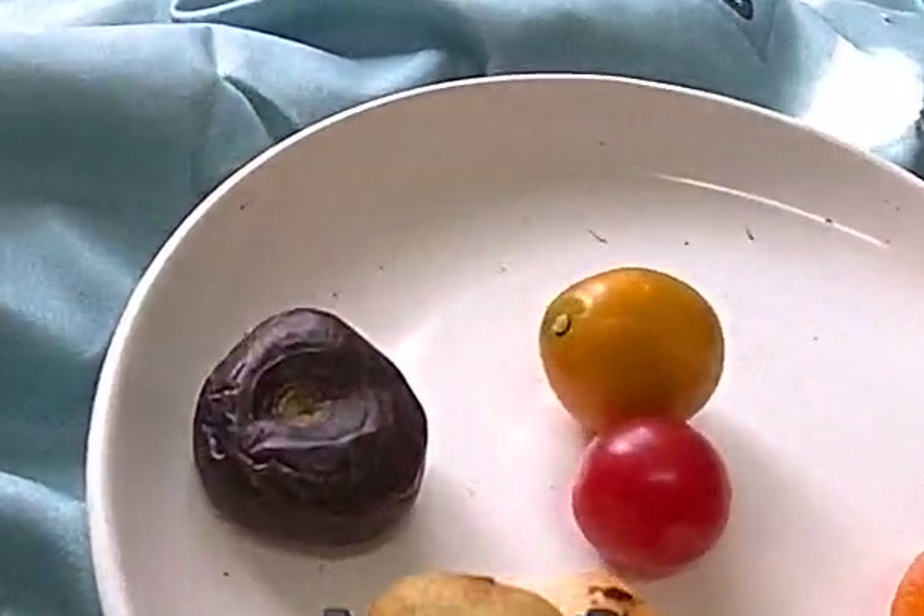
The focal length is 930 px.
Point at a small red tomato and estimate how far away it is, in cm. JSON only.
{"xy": [653, 492], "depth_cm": 17.1}
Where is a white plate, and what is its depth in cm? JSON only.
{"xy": [914, 383], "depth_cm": 23.6}
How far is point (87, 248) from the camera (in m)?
0.21
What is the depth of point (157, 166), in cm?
21.9
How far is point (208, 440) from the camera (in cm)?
16.8
